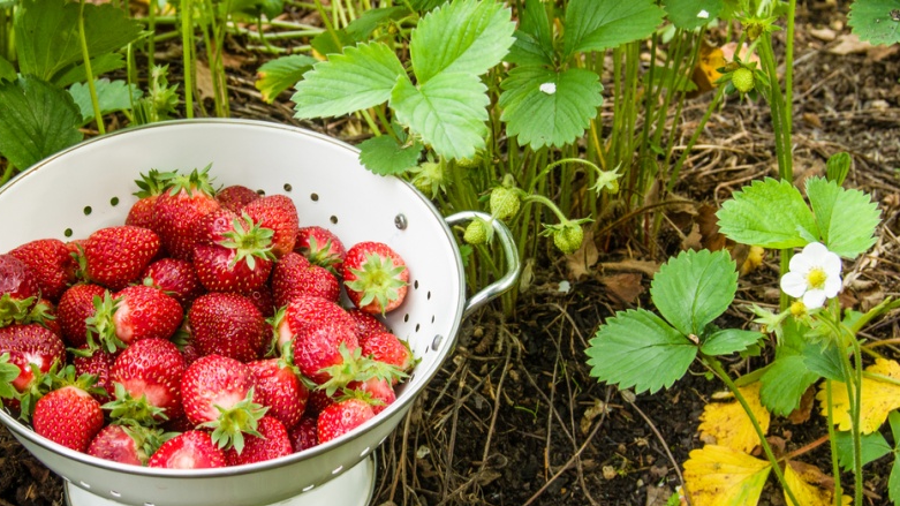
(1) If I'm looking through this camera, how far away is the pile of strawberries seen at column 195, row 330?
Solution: approximately 71.4 cm
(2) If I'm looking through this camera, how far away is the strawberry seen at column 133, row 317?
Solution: approximately 69.8 cm
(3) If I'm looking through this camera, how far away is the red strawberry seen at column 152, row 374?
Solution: approximately 67.8 cm
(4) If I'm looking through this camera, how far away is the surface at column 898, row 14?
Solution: approximately 69.1 cm
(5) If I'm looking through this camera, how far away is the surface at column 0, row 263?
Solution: approximately 68.5 cm
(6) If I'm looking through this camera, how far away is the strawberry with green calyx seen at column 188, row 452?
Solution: approximately 64.2 cm
